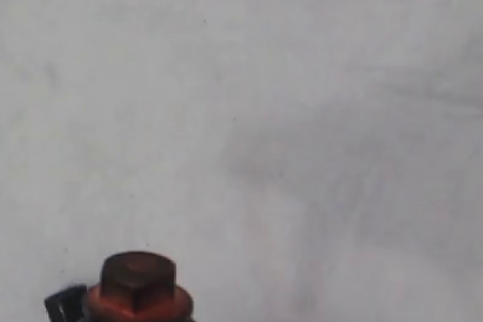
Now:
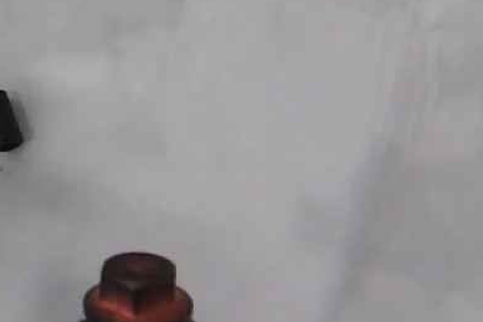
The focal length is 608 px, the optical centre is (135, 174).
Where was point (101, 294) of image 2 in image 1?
on the gripper
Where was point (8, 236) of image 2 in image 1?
out of view
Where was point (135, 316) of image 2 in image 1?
moved
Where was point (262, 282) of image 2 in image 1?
out of view
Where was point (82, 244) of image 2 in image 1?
out of view
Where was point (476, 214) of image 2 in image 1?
out of view
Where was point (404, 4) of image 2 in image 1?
out of view
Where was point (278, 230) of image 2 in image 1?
out of view
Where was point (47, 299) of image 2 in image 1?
out of view
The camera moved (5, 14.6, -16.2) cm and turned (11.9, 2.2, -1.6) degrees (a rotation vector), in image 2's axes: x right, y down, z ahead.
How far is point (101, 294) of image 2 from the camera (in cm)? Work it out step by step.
Match in image 1: it moves with the camera, so can't triangulate
Depth ≈ 10.4 cm
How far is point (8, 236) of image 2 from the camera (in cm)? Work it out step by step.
Match in image 1: out of view, so can't triangulate
Depth ≈ 35.9 cm
